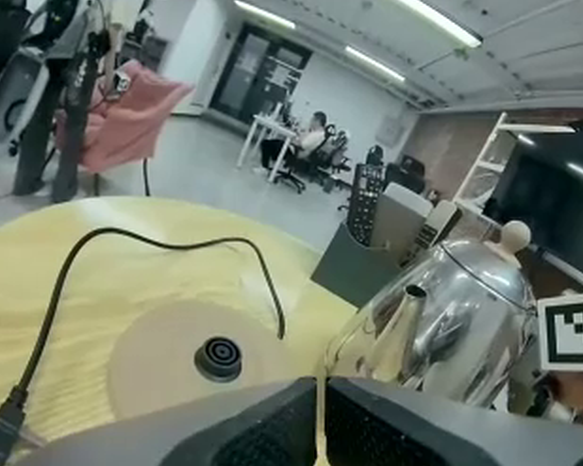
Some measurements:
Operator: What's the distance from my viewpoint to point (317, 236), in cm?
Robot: 294.6 centimetres.
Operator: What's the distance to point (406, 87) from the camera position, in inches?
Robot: 189.1 inches.
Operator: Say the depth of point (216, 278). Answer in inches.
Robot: 13.4 inches.
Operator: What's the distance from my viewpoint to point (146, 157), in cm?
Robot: 178.4 centimetres.
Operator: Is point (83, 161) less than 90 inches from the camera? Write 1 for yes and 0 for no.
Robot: 1
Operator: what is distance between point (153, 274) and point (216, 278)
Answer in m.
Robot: 0.074 metres.
